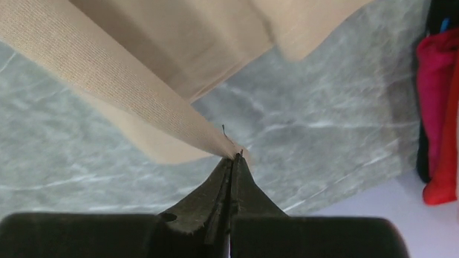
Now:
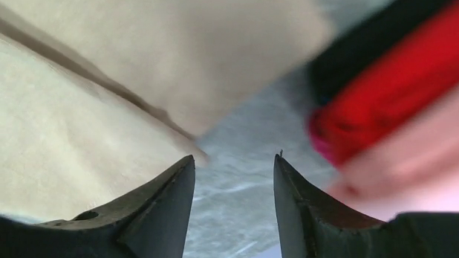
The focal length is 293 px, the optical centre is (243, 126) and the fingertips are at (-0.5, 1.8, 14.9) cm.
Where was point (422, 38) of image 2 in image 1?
out of view
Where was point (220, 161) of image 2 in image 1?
[318, 84]
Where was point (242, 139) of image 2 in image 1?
[347, 62]
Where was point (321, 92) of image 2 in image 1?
[448, 13]
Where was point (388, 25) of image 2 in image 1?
out of view
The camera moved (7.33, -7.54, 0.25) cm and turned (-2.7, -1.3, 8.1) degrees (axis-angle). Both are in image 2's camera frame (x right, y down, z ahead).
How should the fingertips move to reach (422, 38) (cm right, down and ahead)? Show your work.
Same point in image 1: out of view, so can't triangulate
Depth by eye ≈ 14.1 cm
Right of the camera = (x − centre x) × depth / focal length = (422 − 243) × 14.1 / 293 = 8.6 cm
Down from the camera = (y − centre y) × depth / focal length = (38 − 126) × 14.1 / 293 = -4.2 cm
Offset = (right, down, depth) − fingertips = (8.6, -4.2, 14.1) − (-0.5, 1.8, 14.9) = (9.1, -6.0, -0.8) cm
Is that point where the fingertips would close? no
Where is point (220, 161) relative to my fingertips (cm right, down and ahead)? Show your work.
Same point in image 1: (318, 84)
Lens distortion: small
With the camera's turn undone = (318, 84) rotated by (2.7, 1.3, -8.1) degrees = (318, 59)
Shift in y = 59 − 161 = -102 px
Pixels from centre = 59 − 126 = -67 px
Depth = (focal length × move down − pixels from centre × move ahead) / shift = (293 × (-7.54) − (-67) × 0.25) / (-102) = (-2209.22 − (-16.75)) / (-102) = -2192.47 / (-102) = 21.5 cm
Right of the camera = (x − centre x) × depth / focal length = (220 − 243) × 21.5 / 293 = -1.7 cm
Down from the camera = (y − centre y) × depth / focal length = (161 − 126) × 21.5 / 293 = 2.6 cm
Offset = (right, down, depth) − fingertips = (-1.7, 2.6, 21.5) − (-0.5, 1.8, 14.9) = (-1.2, 0.8, 6.6) cm
Is that point where the fingertips would close? no
